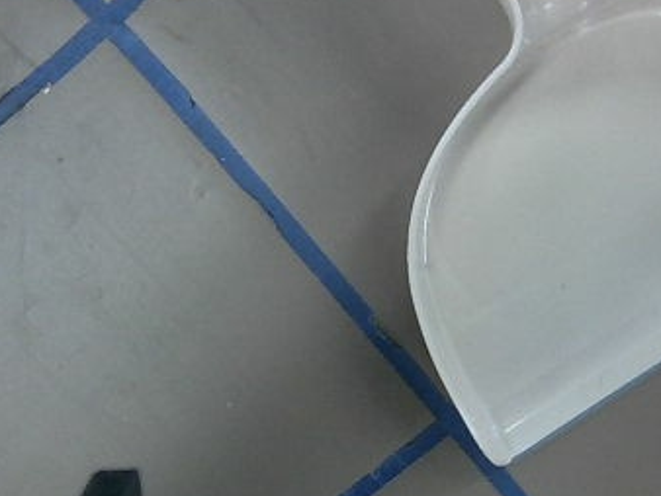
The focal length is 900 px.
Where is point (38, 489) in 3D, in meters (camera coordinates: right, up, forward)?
(-0.137, -0.113, 0.423)

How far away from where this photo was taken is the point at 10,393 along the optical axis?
0.417m

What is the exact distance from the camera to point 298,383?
16.57 inches

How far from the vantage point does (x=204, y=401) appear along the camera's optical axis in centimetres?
42.1

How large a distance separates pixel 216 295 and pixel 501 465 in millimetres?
157

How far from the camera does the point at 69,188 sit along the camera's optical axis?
40.9cm

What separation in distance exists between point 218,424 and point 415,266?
11.8 cm

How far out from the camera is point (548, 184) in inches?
16.19

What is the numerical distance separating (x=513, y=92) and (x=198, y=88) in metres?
0.141

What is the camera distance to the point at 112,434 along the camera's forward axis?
0.422 metres

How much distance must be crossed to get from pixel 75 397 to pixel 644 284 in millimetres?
267

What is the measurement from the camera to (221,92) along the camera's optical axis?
0.405 meters

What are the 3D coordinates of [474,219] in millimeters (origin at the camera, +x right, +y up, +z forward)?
(66, 13, 415)

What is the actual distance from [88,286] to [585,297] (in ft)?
0.747

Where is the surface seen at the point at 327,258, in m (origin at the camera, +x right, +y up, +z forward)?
(-0.001, -0.005, 0.415)

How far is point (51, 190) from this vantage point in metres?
0.409

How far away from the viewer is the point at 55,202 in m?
0.410

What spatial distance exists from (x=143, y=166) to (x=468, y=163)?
0.147 meters
